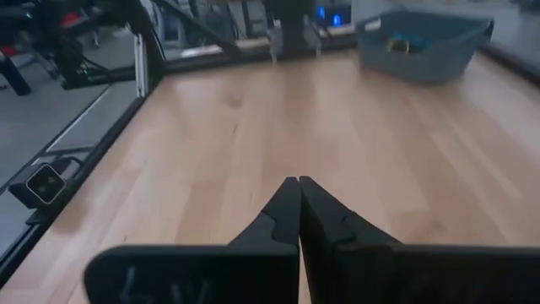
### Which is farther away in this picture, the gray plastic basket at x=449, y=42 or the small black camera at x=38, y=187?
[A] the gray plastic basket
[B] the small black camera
[A] the gray plastic basket

